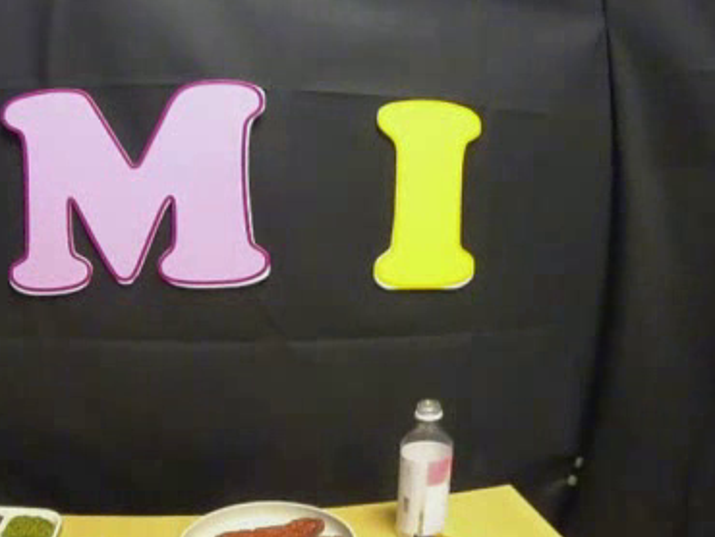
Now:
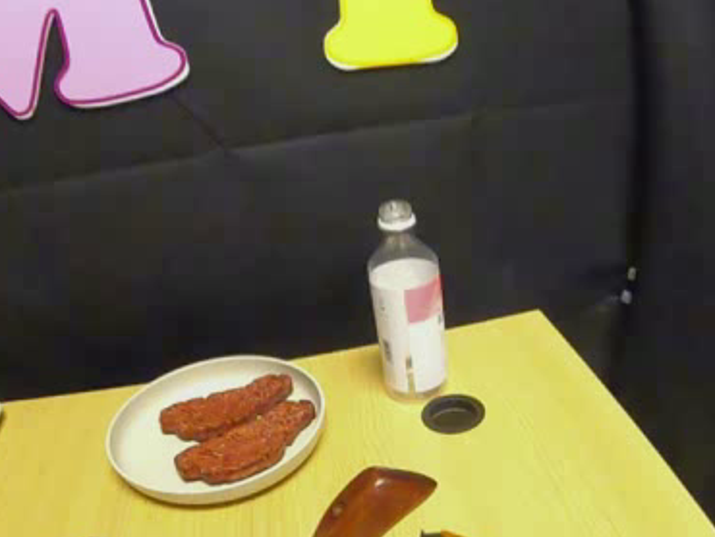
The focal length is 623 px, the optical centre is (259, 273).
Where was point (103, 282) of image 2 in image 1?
[156, 429]
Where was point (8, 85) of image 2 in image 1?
[118, 253]
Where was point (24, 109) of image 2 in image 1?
[126, 275]
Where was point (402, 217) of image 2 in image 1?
[433, 411]
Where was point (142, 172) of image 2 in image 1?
[211, 344]
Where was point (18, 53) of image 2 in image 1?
[132, 226]
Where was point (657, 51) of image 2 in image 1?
[625, 284]
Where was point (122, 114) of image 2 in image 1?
[207, 297]
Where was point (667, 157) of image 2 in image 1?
[620, 369]
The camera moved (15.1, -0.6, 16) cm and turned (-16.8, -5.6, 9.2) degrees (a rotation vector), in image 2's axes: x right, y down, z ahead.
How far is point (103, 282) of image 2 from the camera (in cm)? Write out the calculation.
Match in image 1: (156, 429)
Lens distortion: too large to triangulate
Estimated depth ≈ 74.1 cm
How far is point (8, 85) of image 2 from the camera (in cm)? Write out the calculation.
Match in image 1: (118, 253)
Lens distortion: too large to triangulate
Estimated depth ≈ 63.7 cm
